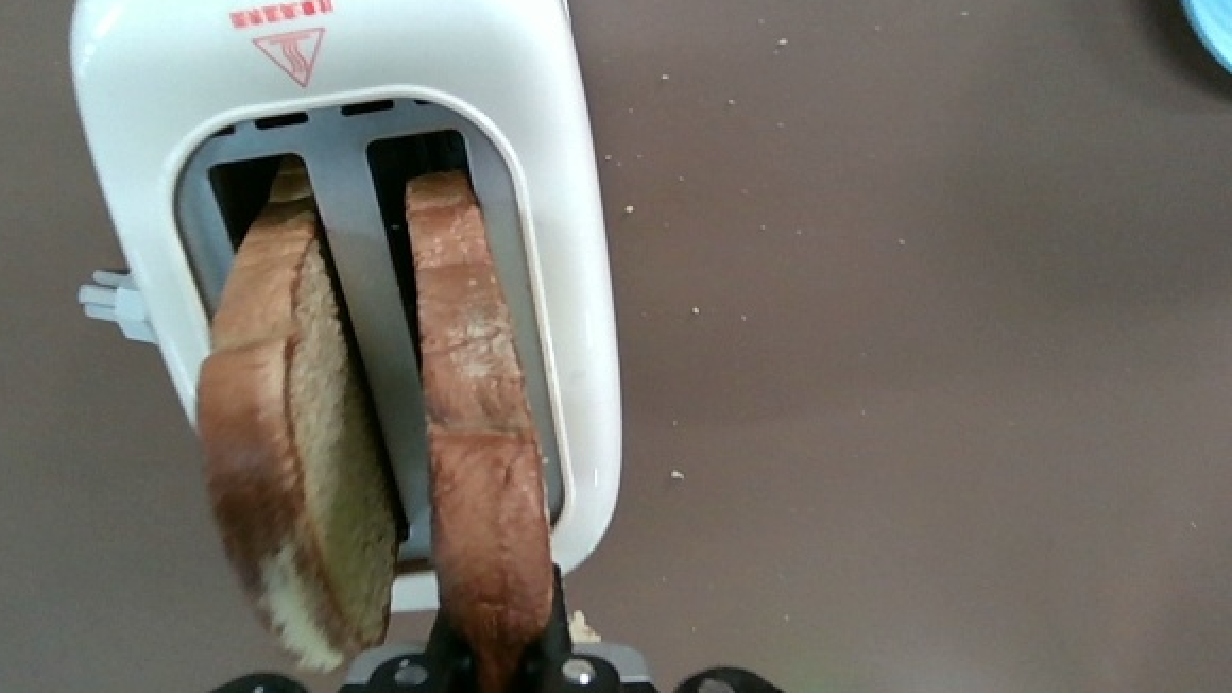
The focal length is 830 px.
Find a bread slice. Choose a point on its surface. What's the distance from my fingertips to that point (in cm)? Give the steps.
Where the fingertips would meet: pixel (508, 607), depth ≈ 16.4 cm
Bread slice: pixel (493, 551), depth ≈ 12.6 cm
Ahead = object depth − fingertip depth = 12.6 − 16.4 = -3.8 cm
Right of the fingertips ≈ 0.0 cm
Down from the fingertips ≈ -2.3 cm
Straight-line distance = √(ahead² + right² + down²) = √((-3.8)² + 0.0² + (-2.3)²) = 4.4 cm
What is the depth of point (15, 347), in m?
0.402
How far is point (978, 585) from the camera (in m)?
0.505
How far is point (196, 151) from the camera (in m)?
0.205
